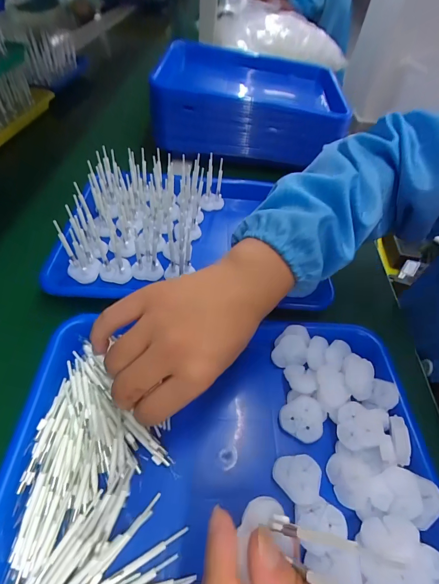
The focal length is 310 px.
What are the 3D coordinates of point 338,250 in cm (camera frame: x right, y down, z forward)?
(10.4, -3.6, 27.4)

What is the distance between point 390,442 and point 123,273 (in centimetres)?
31.3

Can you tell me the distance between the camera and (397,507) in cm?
23.3

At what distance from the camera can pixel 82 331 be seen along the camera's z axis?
31.3 centimetres

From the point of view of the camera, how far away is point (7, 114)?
58.3cm

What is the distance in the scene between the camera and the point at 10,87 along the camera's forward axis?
22.80 inches

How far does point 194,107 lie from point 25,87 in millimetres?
375

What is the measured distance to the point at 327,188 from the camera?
0.903 feet

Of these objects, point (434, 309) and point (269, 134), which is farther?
point (269, 134)

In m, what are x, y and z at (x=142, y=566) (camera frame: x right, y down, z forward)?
(-0.053, 0.188, 0.214)

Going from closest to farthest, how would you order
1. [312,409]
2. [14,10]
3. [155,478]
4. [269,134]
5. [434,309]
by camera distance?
[155,478], [312,409], [434,309], [269,134], [14,10]

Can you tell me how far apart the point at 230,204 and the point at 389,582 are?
459 millimetres

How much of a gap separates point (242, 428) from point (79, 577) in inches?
5.89

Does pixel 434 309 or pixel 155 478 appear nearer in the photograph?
pixel 155 478

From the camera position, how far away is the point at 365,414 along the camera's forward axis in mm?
265

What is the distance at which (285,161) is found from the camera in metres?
0.57

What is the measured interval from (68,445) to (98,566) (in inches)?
3.21

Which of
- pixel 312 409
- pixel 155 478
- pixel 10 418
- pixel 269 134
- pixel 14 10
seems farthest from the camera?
pixel 14 10

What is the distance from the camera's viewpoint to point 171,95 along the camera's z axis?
0.47 meters

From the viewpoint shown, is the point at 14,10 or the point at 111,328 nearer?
the point at 111,328

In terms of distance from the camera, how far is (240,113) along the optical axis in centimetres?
49.1

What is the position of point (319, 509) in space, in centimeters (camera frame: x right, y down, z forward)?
(7.6, 16.6, 23.8)

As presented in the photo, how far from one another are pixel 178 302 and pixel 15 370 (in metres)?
0.65
